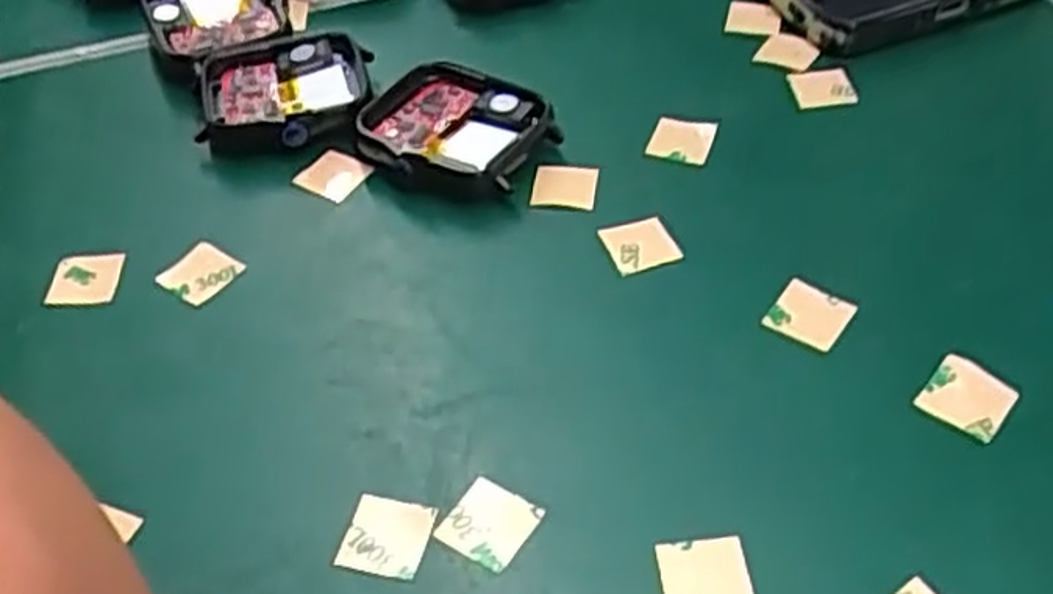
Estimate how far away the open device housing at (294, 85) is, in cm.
28.2
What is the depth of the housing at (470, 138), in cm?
26.6
